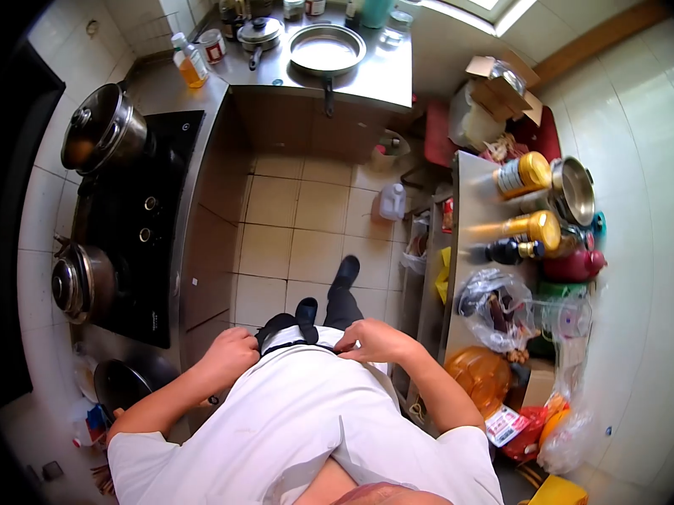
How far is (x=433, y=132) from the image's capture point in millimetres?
1168

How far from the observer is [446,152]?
1179 mm

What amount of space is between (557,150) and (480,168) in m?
0.540

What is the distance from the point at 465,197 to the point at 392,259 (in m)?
0.730

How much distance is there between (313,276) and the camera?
4.932ft

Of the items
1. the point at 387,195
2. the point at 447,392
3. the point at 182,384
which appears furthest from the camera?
the point at 387,195

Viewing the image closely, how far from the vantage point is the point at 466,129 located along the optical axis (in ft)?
3.284

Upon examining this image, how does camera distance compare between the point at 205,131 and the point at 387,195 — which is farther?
the point at 387,195

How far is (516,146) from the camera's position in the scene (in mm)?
965

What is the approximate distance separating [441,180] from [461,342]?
1005 millimetres

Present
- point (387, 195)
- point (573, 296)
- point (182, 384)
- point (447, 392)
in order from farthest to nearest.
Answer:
point (387, 195)
point (573, 296)
point (447, 392)
point (182, 384)

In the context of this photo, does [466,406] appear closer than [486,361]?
Yes

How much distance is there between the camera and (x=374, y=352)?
0.410 m

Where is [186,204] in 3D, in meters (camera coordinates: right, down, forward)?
(-0.447, -0.145, 0.660)

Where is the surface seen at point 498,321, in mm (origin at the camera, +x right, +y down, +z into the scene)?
(530, 225, 706)

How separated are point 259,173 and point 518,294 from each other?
1.462m

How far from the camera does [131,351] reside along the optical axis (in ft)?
1.919

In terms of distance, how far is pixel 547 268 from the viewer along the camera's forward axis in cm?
75.4

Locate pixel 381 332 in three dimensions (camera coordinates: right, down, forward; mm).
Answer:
(74, 135, 416)

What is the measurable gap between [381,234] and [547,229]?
3.354 ft

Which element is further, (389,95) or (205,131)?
(389,95)

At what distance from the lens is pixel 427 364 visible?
388 millimetres

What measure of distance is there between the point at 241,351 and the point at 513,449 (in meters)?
1.022
